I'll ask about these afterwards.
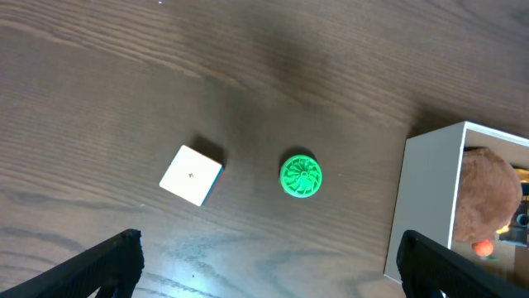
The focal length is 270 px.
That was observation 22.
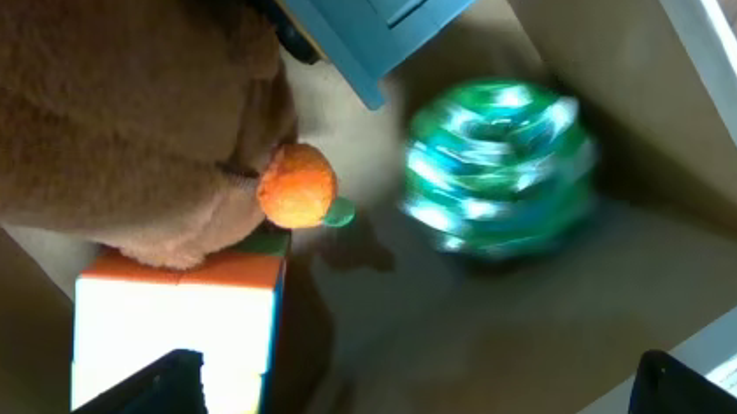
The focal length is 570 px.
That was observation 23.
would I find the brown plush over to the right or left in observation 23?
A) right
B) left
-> B
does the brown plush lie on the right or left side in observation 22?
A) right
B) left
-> A
